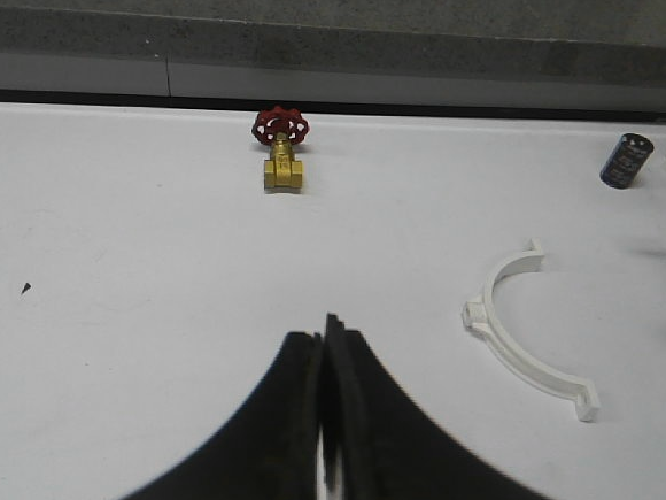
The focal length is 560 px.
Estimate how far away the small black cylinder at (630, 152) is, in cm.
49.2
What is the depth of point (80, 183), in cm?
48.3
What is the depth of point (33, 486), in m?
0.314
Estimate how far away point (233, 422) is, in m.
0.082
